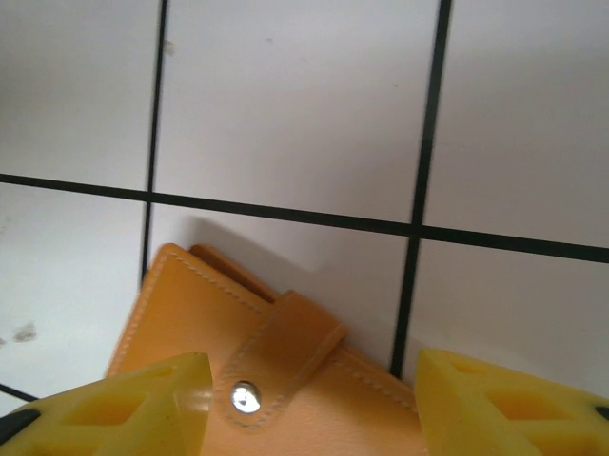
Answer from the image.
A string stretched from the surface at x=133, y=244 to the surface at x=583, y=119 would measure 153 mm.
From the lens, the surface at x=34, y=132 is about 163 mm away.
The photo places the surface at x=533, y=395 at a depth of 68 mm.
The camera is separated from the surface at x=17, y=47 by 164 mm.
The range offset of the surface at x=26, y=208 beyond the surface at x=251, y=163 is 38 mm.
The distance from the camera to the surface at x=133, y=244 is 148 mm.
